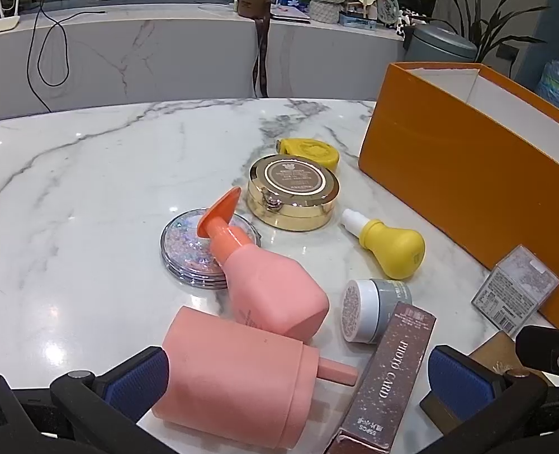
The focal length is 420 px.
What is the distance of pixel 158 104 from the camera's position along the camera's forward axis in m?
0.465

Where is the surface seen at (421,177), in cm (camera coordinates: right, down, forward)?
(12.7, -4.6, 36.0)

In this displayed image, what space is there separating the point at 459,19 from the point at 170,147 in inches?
71.59

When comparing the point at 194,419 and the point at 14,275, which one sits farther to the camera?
the point at 14,275

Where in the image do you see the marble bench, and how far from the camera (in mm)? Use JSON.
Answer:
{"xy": [16, 191], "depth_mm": 315}

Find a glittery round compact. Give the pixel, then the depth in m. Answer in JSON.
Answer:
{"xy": [198, 249], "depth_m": 0.283}

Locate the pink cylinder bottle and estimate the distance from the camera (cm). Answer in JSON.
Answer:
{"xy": [235, 383], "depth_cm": 16.5}

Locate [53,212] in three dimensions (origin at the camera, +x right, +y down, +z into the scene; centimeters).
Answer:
(-18.3, -1.4, 30.3)

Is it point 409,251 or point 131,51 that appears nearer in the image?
point 409,251

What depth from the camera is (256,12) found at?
126.7cm

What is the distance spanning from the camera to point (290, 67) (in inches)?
55.52

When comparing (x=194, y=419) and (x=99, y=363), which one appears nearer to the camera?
(x=194, y=419)

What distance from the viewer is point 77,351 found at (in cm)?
21.7

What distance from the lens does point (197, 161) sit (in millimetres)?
385

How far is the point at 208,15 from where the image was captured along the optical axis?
1248mm

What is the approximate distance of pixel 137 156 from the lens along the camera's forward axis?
0.379 m

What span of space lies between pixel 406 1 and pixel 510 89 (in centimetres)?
145.0

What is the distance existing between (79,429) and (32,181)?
325 millimetres

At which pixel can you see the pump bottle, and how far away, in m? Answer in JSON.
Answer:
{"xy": [265, 283], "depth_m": 0.223}

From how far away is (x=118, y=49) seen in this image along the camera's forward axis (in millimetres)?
1178

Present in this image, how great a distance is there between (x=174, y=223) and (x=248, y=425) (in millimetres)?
172
